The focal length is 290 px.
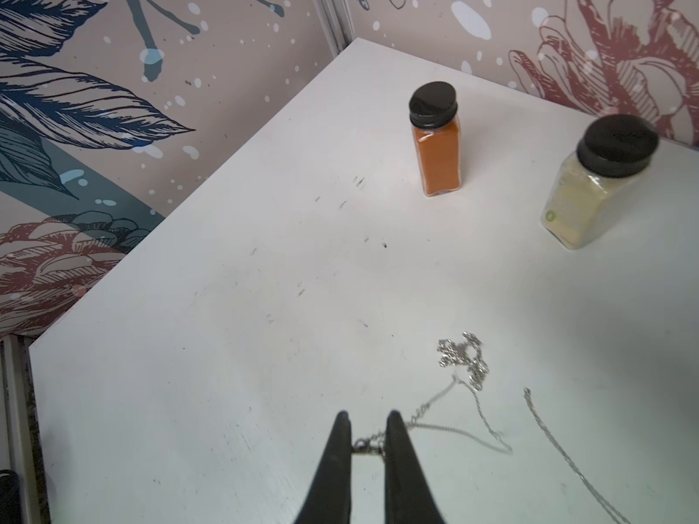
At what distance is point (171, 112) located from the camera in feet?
1.573

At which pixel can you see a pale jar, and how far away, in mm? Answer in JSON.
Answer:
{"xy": [586, 191], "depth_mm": 207}

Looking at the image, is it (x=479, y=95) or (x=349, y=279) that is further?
(x=479, y=95)

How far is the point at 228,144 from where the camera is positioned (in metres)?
0.559

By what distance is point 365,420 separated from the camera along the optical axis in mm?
269

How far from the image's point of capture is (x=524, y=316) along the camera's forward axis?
0.257 metres

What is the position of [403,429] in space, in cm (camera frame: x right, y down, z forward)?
(1.6, 4.5, 8.4)

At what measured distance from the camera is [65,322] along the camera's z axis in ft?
1.534

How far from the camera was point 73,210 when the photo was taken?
46.6cm

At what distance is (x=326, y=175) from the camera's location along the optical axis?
0.413 m

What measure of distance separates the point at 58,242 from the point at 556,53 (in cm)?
72.7

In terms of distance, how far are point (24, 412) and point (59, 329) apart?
10.4cm

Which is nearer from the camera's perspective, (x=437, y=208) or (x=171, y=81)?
(x=437, y=208)

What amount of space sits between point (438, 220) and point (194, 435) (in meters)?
0.338

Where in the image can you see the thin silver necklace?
(464, 357)

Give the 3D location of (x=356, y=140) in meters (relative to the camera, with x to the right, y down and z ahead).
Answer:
(0.012, -0.162, 0.422)

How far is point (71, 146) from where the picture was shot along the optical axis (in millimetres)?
428

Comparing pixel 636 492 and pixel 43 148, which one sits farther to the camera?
pixel 43 148

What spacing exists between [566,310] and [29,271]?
0.704m
